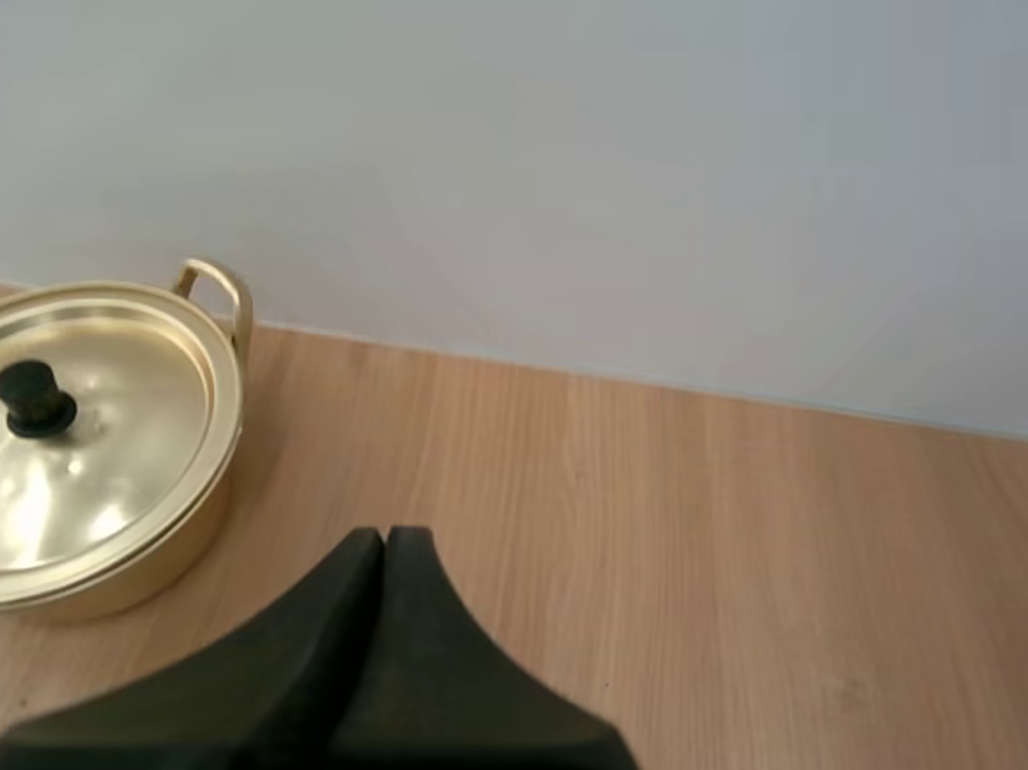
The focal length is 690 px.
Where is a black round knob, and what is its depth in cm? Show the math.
Location: (43, 411)
Edges: (16, 364), (52, 436)
Apparent span = √((52 - 16)² + (436 - 364)²) = 80 px
Actual span ≈ 3.4 cm
Distance = focal length × actual span / apparent span = 690 × 3.4 / 80 = 29.3 cm
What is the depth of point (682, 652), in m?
0.32
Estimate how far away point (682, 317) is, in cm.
38.2
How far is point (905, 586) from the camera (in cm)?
34.7
